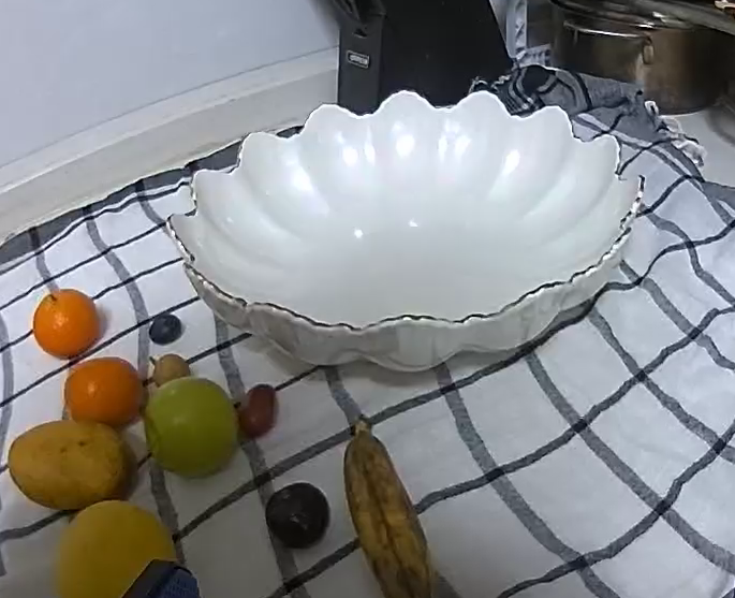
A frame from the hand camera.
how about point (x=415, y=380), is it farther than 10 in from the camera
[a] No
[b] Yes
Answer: [b] Yes
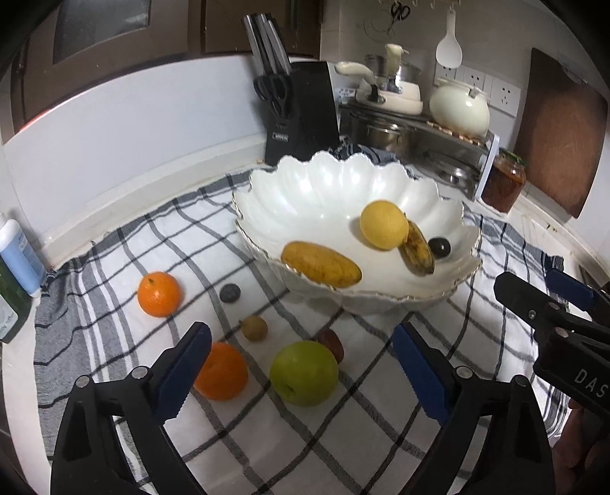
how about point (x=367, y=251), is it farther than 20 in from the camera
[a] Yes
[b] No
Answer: [b] No
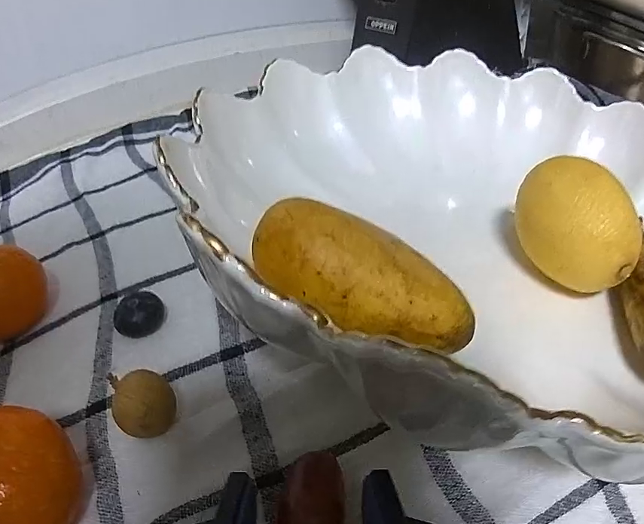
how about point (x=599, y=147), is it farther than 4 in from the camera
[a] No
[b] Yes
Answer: [b] Yes
